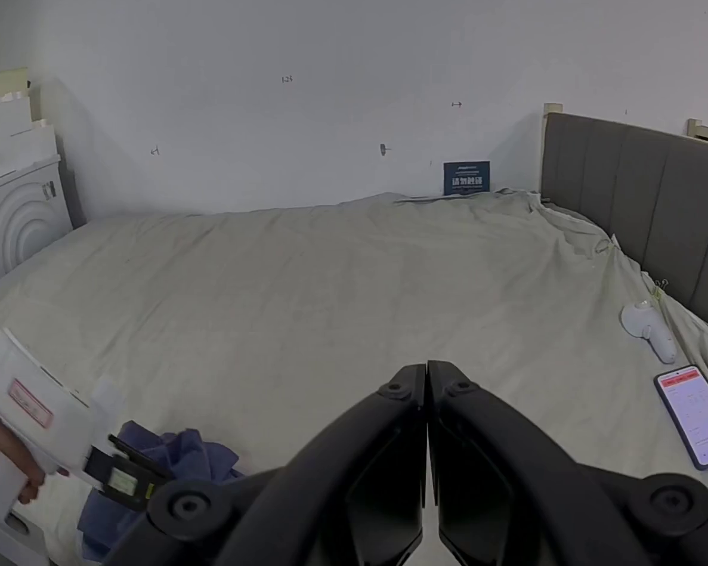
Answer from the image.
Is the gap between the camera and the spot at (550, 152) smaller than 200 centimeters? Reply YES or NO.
YES
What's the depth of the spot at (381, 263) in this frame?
about 74.2 centimeters
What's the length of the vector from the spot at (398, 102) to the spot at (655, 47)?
about 114.6 centimeters
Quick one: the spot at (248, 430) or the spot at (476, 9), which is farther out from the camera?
the spot at (476, 9)
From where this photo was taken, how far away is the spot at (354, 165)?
about 118.9 centimeters
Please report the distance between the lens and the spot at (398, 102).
about 105.6 centimeters
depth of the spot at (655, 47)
about 73.6 centimeters
